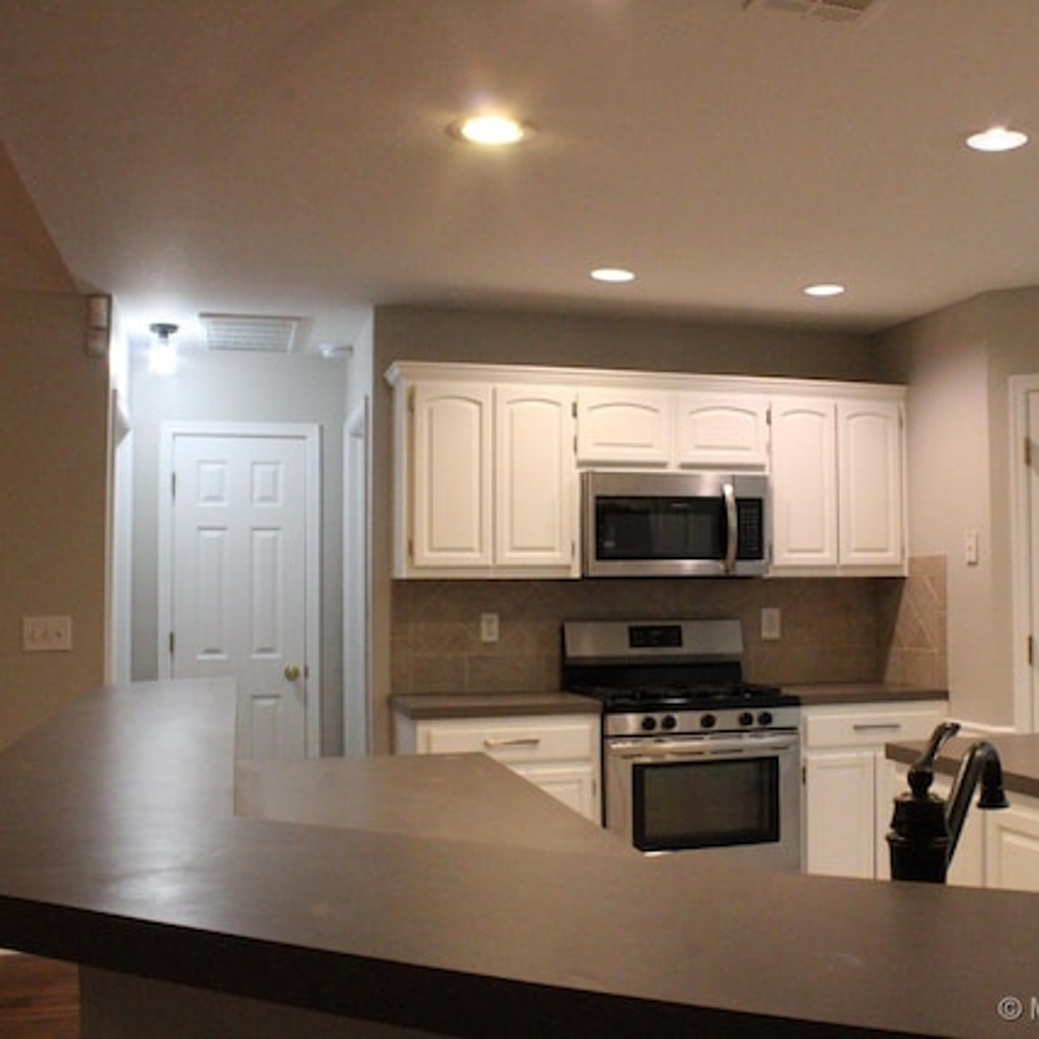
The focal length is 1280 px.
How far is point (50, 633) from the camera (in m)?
4.730
